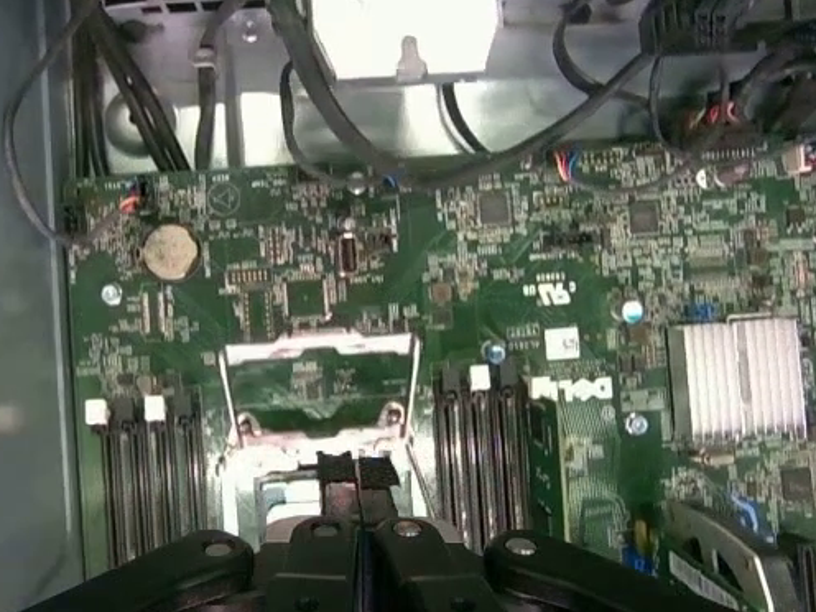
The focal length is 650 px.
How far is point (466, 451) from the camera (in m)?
0.25
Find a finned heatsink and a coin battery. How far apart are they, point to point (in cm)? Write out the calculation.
Finned heatsink: pixel (734, 380), depth ≈ 24.4 cm
Coin battery: pixel (168, 252), depth ≈ 24.2 cm
Difference across the image ≈ 21.9 cm
Depth difference = 24.4 - 24.2 = 0.2 cm
Distance = √(difference across the image² + depth difference²) = √(21.9² + 0.2²) = 21.9 cm
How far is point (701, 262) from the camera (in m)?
0.25
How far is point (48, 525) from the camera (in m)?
0.22
